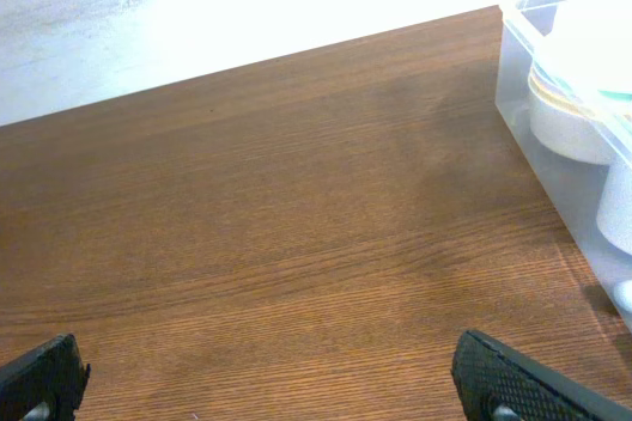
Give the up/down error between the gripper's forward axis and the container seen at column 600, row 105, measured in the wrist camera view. 35 mm up
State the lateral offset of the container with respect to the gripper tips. 172 mm to the right
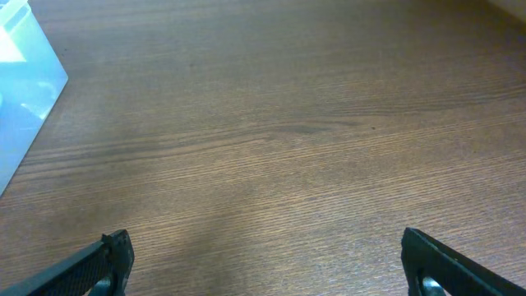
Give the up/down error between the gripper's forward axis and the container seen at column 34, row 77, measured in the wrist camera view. 24 mm up
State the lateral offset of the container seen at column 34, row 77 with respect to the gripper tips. 229 mm to the left
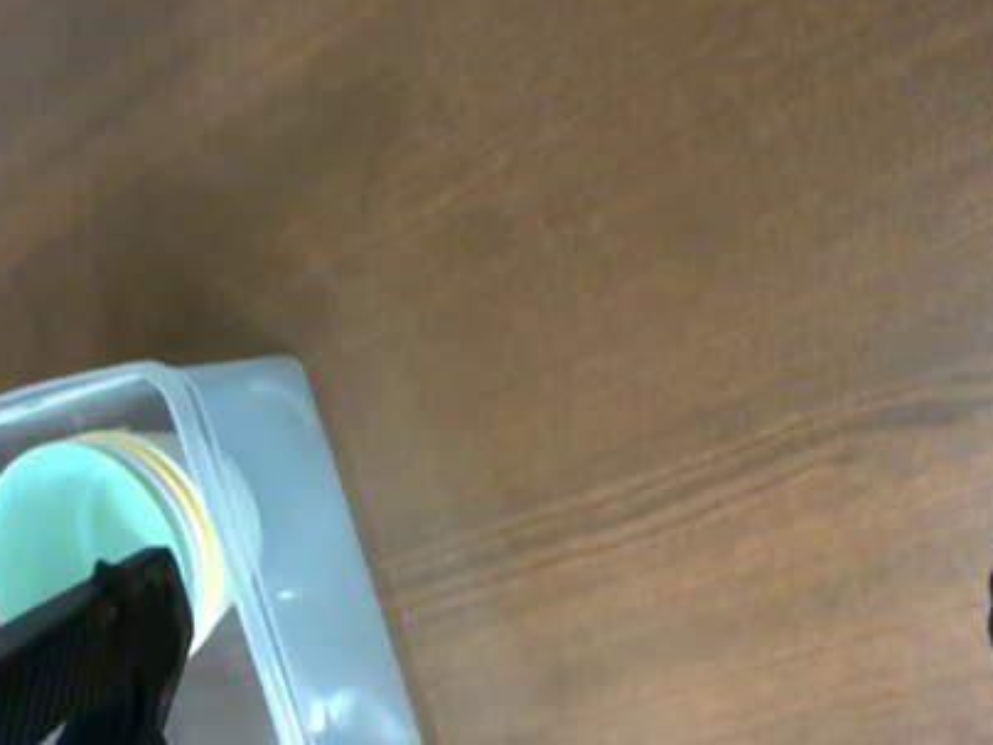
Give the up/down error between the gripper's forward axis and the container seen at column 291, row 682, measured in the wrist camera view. 191 mm down
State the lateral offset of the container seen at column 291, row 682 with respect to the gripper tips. 109 mm to the left
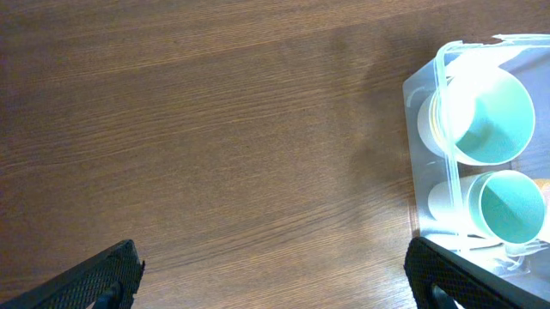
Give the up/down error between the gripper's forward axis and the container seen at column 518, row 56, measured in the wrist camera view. 32 mm up
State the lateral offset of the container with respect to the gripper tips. 298 mm to the right
